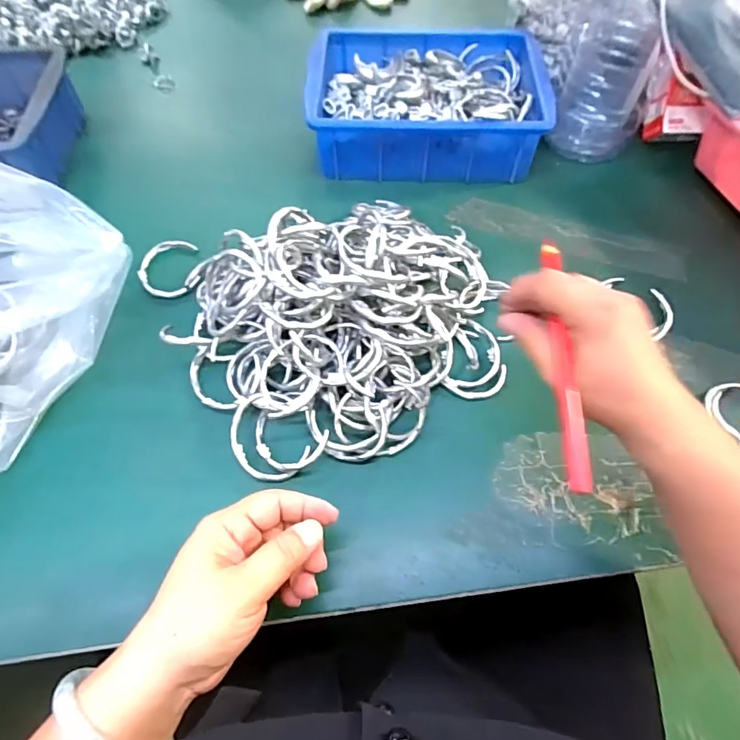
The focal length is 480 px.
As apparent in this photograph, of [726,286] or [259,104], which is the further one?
[259,104]

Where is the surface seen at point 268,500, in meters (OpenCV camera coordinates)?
(-0.059, 0.077, 0.282)

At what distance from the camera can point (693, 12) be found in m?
0.461

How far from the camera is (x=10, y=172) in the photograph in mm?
299

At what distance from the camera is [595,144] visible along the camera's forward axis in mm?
533

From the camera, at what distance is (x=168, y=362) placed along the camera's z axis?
397mm

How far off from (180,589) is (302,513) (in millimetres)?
75

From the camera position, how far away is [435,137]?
473 mm

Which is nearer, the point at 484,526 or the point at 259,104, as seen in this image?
the point at 484,526

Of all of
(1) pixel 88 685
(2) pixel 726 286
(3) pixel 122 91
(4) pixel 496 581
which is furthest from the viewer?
(3) pixel 122 91

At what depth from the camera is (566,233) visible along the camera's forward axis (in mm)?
476

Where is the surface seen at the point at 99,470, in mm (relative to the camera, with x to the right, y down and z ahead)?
(-205, 76, 364)

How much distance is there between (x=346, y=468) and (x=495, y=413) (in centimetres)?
12.7

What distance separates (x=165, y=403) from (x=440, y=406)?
0.730ft

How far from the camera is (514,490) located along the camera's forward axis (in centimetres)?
35.2

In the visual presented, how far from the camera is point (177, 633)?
232 millimetres

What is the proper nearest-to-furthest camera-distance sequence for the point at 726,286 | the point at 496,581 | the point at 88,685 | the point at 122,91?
the point at 88,685 < the point at 496,581 < the point at 726,286 < the point at 122,91

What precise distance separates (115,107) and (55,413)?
1.356 feet

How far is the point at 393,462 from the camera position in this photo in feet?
1.191

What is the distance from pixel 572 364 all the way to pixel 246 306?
9.08 inches

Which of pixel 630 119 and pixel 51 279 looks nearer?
pixel 51 279

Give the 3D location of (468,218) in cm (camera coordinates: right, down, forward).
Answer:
(10.0, -15.5, 49.2)

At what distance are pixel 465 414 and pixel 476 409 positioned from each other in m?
0.011
